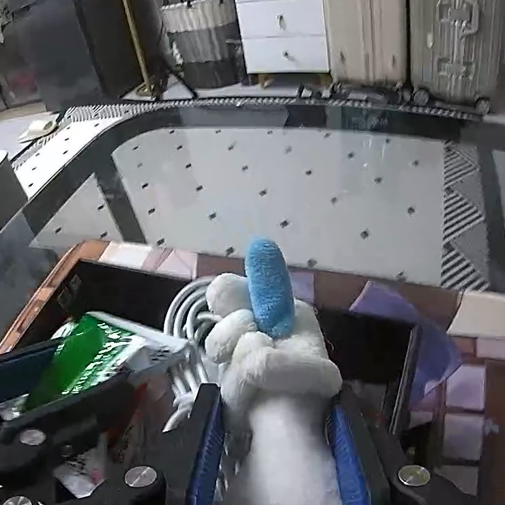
Operator: Could you estimate how far the white plush toy at (283, 437) is from the camera, in mm?
Robot: 103
